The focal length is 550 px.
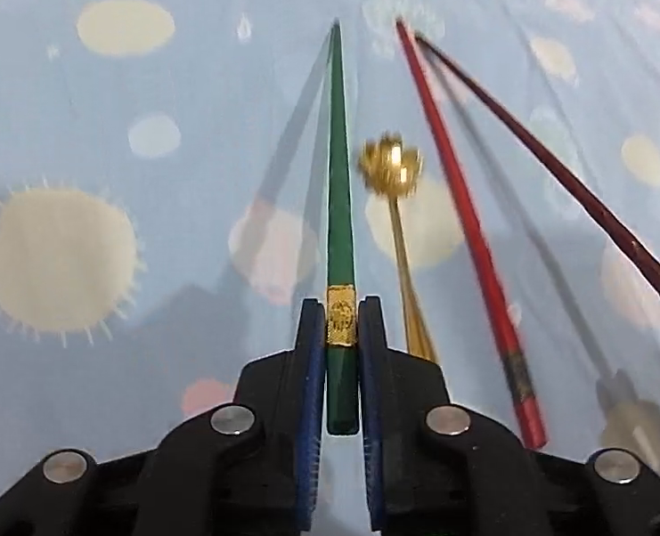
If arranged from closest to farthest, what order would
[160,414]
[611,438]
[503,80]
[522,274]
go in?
[160,414] < [611,438] < [522,274] < [503,80]

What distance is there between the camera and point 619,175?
0.888ft

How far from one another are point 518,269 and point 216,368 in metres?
0.132

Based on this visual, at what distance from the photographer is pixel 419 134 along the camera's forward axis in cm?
25.6

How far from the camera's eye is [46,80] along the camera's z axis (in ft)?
0.744

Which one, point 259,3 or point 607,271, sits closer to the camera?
point 607,271

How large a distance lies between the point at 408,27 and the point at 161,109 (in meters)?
0.154

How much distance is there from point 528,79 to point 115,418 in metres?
0.277

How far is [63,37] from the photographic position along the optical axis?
9.50 inches

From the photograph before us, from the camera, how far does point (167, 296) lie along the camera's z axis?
195 mm

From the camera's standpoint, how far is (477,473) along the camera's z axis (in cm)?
6.9

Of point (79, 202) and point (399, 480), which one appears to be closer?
point (399, 480)

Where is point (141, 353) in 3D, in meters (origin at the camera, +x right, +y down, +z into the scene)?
(-0.065, 0.032, 0.183)

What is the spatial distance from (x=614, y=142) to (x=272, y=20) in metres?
0.210

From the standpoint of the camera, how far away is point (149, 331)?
0.613 ft

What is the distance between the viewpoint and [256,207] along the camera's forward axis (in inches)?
8.66

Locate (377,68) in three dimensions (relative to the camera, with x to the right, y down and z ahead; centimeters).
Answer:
(2.5, -10.4, 27.2)
